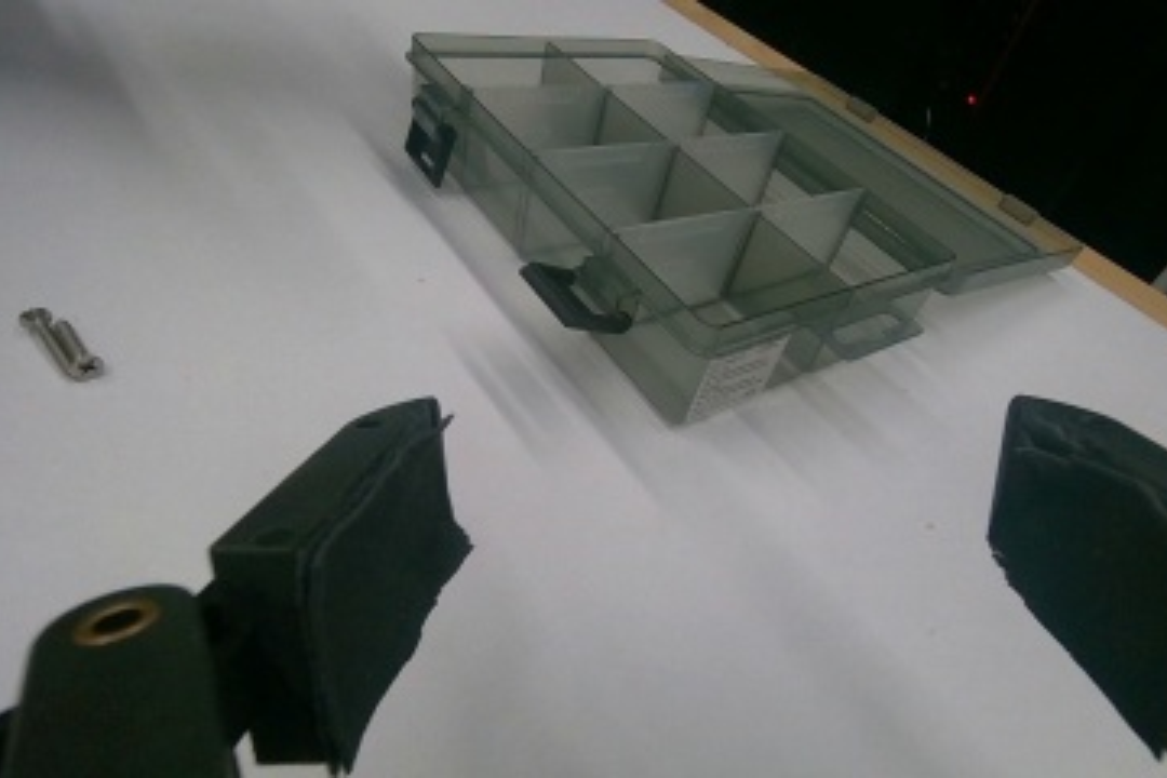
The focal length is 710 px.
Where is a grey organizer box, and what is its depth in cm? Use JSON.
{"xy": [737, 238], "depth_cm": 24.9}
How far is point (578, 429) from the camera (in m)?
0.209
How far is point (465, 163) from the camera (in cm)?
26.9
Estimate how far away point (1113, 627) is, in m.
0.072
